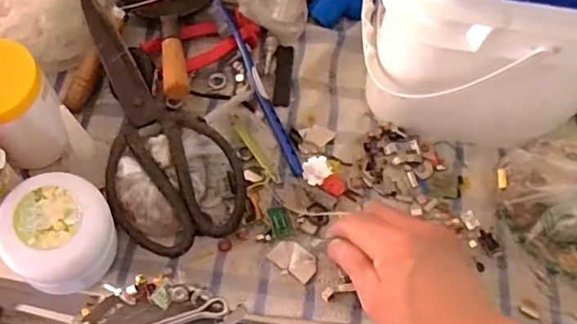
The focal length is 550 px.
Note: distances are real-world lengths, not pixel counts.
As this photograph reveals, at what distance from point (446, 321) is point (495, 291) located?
0.408ft

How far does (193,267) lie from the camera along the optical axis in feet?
1.44

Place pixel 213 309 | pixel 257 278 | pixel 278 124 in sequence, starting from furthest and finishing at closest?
pixel 278 124 > pixel 257 278 > pixel 213 309

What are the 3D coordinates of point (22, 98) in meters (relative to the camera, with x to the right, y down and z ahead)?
(-0.203, -0.048, 0.400)

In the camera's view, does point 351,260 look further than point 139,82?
No

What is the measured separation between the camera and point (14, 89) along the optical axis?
0.40 meters

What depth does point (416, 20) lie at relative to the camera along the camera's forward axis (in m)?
0.38

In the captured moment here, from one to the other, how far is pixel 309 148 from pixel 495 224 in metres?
0.17

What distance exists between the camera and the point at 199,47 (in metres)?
0.53

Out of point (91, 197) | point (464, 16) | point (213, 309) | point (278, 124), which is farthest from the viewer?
point (278, 124)

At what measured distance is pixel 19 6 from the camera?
0.46 meters

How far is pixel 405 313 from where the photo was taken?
1.191 ft

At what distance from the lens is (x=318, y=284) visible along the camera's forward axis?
445 mm

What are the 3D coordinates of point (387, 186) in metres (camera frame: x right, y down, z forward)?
(0.084, 0.022, 0.492)

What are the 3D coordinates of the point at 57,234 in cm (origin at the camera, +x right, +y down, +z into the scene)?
(-16.6, 5.2, 37.6)

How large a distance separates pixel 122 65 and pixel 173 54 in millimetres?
46

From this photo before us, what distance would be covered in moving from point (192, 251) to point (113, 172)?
94mm

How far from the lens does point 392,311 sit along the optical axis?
14.52 inches

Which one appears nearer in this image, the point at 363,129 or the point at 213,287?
the point at 213,287

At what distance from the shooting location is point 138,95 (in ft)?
1.53

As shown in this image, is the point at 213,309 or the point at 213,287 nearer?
the point at 213,309

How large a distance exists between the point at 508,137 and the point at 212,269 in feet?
0.92

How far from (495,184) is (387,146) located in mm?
94
